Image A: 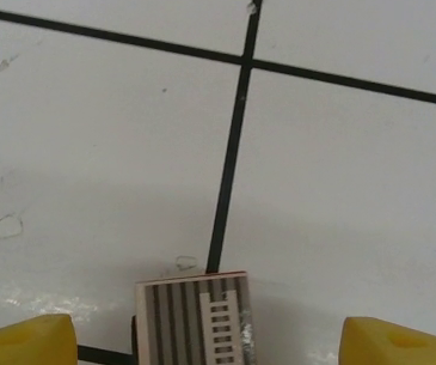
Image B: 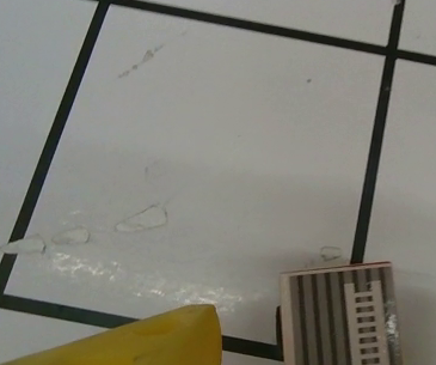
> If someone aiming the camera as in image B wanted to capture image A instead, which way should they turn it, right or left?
right
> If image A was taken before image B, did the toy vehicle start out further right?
no
